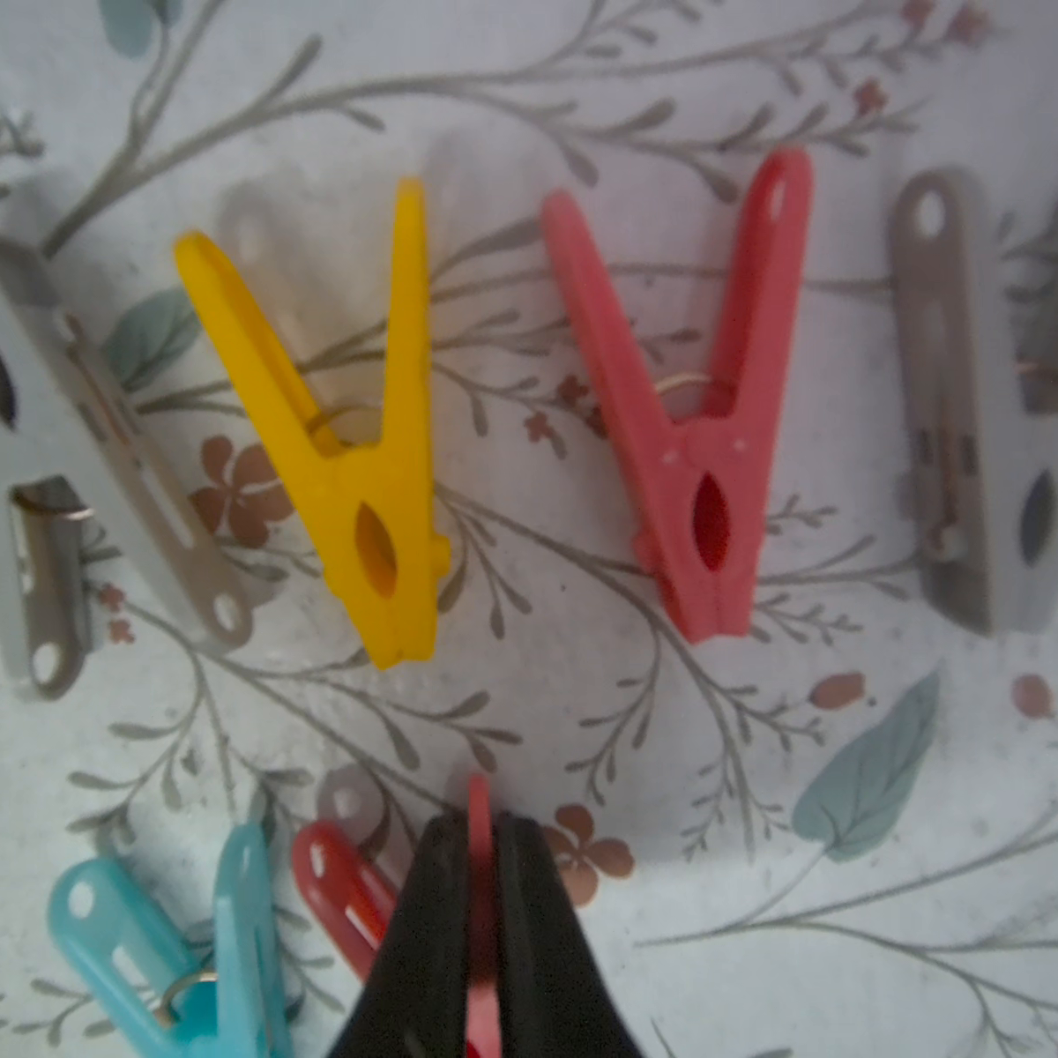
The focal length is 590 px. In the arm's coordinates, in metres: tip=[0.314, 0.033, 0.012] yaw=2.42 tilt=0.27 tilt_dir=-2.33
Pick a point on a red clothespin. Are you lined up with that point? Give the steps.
Red clothespin: pixel (345, 883)
Going straight down, the gripper lands at: (484, 855)
Error right in the image ≈ -0.022 m
Error up in the image ≈ -0.005 m
Image right, in the arm's axes = (cos(yaw), sin(yaw)) = (cos(2.42), sin(2.42)) = (-0.751, 0.661)
Image up, in the arm's axes = (-sin(yaw), cos(yaw)) = (-0.661, -0.751)
Move = error right · image right + error up · image up = -0.022 · (-0.751, 0.661) + (-0.005) · (-0.661, -0.751) = (0.020, -0.011) m
Goal = tip + move = (0.314, 0.033) + (0.020, -0.011) = (0.334, 0.022) m
Distance to move = √(0.020² + (-0.011)²) = 0.023 m
Lined up (within 0.02 m)? 0.023 ≥ 0.02, so no
